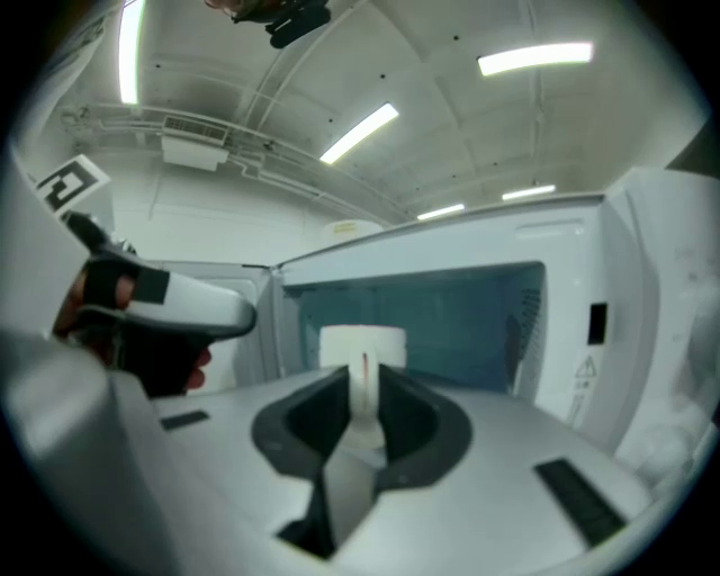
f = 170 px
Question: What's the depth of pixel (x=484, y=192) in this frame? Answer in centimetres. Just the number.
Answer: 384.1

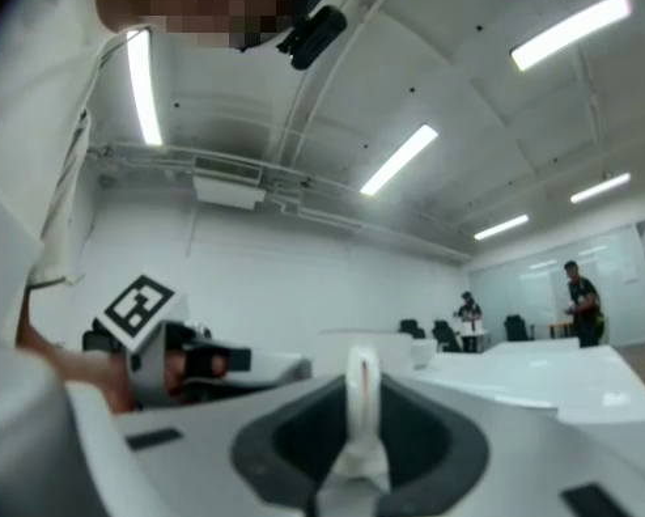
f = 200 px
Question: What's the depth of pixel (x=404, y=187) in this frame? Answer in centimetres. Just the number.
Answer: 372.7

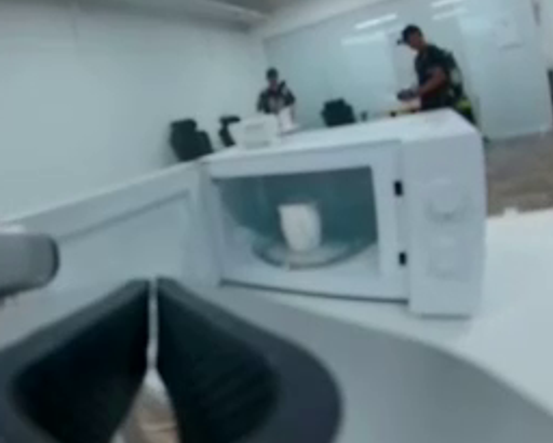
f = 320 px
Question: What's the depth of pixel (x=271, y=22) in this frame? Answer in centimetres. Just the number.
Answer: 545.4

